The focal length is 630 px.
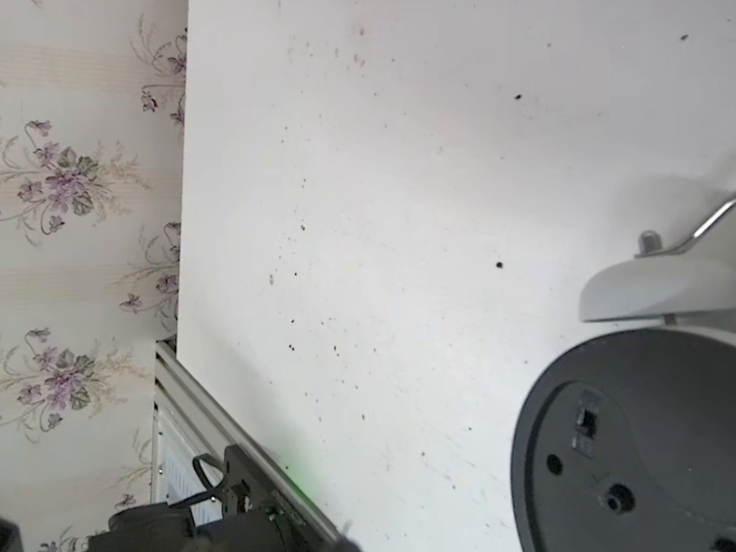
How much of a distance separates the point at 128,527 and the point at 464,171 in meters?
0.303

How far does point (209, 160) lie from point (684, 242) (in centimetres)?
42.3

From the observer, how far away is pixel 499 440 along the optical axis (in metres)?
0.322

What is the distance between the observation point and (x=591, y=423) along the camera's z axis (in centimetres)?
22.2

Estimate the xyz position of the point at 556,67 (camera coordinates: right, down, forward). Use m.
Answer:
(0.078, -0.084, 0.280)

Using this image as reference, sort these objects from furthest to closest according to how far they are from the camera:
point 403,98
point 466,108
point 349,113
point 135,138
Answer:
point 135,138 → point 349,113 → point 403,98 → point 466,108

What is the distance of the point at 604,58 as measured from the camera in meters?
0.263

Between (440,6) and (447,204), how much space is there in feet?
0.316

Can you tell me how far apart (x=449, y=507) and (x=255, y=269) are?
23.4 cm

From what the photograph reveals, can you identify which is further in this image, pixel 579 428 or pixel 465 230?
pixel 465 230

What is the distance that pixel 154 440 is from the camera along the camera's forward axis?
748mm

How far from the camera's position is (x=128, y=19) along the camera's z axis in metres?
0.616

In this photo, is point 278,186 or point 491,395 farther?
point 278,186

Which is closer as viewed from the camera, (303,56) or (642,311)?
(642,311)

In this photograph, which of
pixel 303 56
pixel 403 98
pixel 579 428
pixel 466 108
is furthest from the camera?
pixel 303 56

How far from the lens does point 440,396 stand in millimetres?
350

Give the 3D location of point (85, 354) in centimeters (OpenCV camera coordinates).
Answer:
(-32.0, 8.3, 67.4)

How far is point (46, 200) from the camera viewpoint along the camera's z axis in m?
0.608

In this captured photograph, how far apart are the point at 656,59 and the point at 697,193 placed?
0.048m

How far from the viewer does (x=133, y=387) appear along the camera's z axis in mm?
719

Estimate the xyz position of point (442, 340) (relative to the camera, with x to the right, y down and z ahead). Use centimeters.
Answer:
(3.6, 3.0, 34.5)

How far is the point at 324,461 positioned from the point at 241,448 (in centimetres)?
12.6

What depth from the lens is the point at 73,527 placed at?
71.6cm
